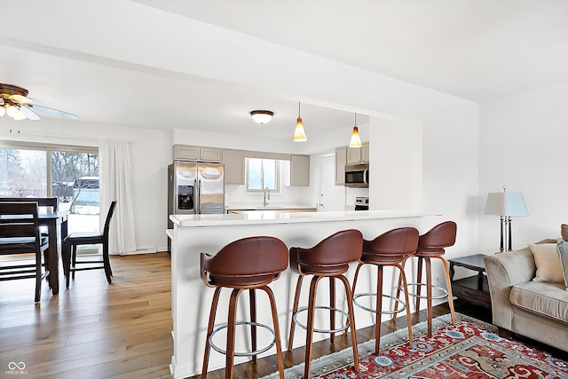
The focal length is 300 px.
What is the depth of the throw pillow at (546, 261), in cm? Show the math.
Edges: (547, 243), (547, 282)
Physical size ≈ 33.1 cm
Size in pixels = 282 - 243 = 39 px
Depth = focal length · physical size / size in pixels = 300 · 33.1 / 39 = 254.6 cm
